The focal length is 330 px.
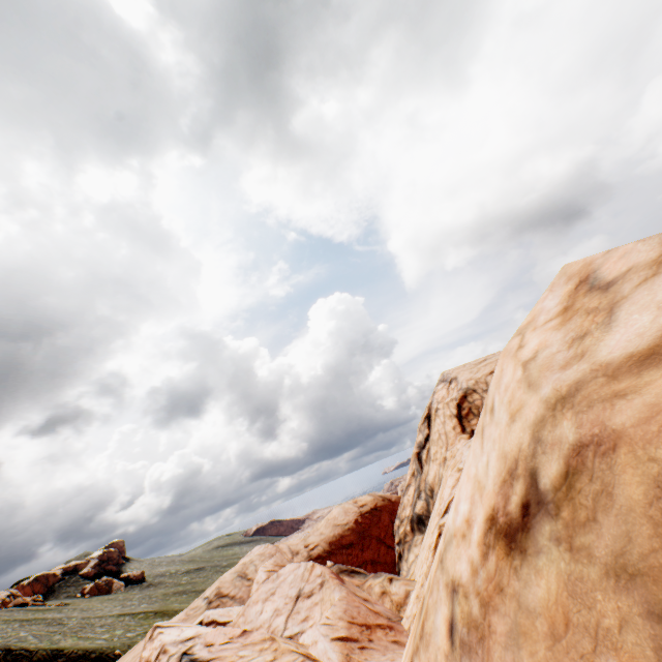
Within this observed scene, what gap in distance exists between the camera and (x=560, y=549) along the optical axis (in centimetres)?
116

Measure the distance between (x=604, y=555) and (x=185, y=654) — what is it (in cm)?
1399

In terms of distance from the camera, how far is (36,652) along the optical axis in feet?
88.1

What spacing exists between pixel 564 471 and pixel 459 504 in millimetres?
1270

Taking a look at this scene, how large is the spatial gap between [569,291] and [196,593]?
9710 cm

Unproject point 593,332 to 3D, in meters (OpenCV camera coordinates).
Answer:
(1.12, 0.01, 1.41)

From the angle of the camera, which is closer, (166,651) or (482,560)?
(482,560)

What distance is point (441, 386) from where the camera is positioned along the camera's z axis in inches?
834

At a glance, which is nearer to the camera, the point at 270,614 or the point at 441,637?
the point at 441,637

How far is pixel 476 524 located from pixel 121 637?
220ft

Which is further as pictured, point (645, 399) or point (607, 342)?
point (607, 342)

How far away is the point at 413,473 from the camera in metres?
22.1

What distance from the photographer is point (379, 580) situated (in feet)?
53.1

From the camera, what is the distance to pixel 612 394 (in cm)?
108

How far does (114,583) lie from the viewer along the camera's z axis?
78812 millimetres

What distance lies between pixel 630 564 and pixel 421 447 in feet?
71.7

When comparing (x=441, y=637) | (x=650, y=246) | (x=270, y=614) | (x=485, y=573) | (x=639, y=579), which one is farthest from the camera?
(x=270, y=614)

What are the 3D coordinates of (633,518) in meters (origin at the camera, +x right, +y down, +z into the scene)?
(0.83, 0.51, 0.90)

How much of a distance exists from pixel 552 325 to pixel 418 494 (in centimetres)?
2104

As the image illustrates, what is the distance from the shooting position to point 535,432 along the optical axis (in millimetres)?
1491

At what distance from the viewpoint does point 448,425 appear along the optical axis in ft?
60.1

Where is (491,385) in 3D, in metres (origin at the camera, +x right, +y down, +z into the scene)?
(1.07, 0.36, 2.20)

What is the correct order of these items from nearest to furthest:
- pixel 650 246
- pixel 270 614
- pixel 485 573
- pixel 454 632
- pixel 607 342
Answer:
pixel 607 342 → pixel 650 246 → pixel 485 573 → pixel 454 632 → pixel 270 614
